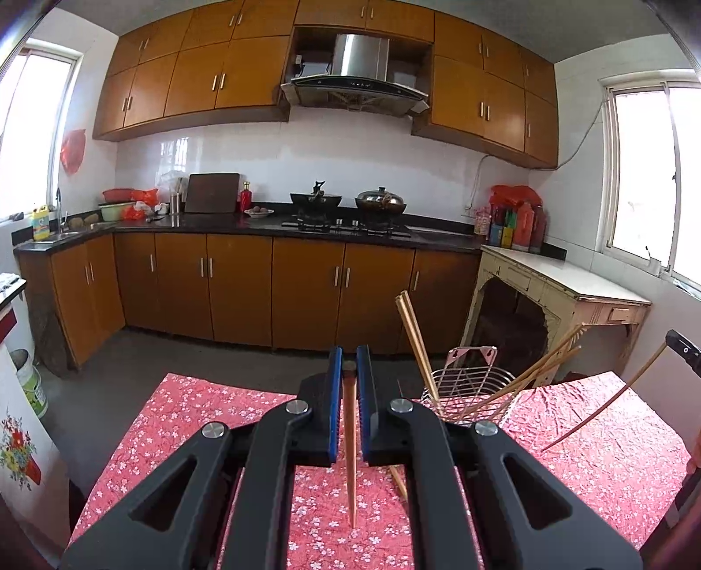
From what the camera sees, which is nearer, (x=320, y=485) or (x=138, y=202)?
(x=320, y=485)

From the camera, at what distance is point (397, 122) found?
162.1 cm

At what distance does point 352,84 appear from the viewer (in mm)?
1167

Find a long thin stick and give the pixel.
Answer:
(603, 406)

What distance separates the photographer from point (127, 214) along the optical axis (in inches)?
53.69

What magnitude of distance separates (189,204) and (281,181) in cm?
68.1

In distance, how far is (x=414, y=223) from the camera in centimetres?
185.0

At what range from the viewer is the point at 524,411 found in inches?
16.22

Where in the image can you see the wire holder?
(468, 389)

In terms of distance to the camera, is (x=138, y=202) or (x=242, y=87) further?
(x=138, y=202)

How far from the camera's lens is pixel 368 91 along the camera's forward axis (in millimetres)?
1202

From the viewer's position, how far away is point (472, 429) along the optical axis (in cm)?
6.1

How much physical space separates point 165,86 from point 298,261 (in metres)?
1.499

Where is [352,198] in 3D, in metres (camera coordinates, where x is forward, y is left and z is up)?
(1.774, -0.016, 0.581)

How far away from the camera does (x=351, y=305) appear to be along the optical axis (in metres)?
1.441

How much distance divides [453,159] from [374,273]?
1.106 m

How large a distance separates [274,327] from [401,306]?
1268mm

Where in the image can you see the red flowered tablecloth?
(197, 422)

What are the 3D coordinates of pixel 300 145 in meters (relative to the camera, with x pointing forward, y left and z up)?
(1.632, 0.334, 0.933)

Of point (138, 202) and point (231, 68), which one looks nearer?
point (231, 68)
